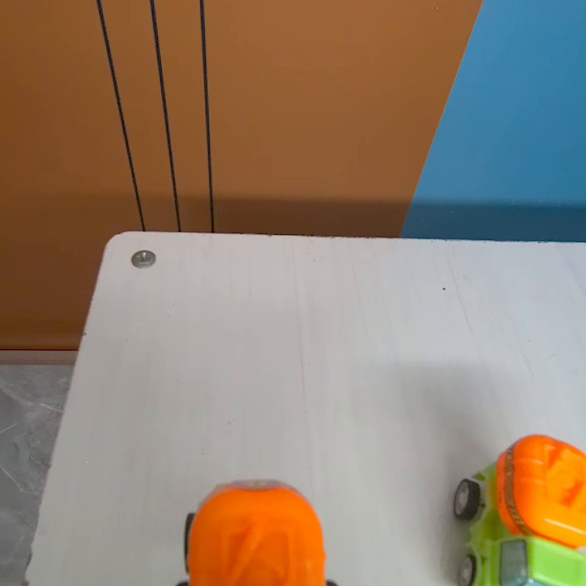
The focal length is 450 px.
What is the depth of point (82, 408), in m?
0.18
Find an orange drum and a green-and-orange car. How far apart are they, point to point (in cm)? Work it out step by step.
Orange drum: pixel (257, 552), depth ≈ 7.3 cm
Green-and-orange car: pixel (528, 505), depth ≈ 12.8 cm
Offset in the image plane ≈ 7.9 cm
Depth offset = 12.8 − 7.3 = 5.5 cm
Straight-line distance = √(offset in the image plane² + depth offset²) = √(7.9² + 5.5²) = 9.6 cm
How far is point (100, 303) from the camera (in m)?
0.21
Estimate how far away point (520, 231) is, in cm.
49.0
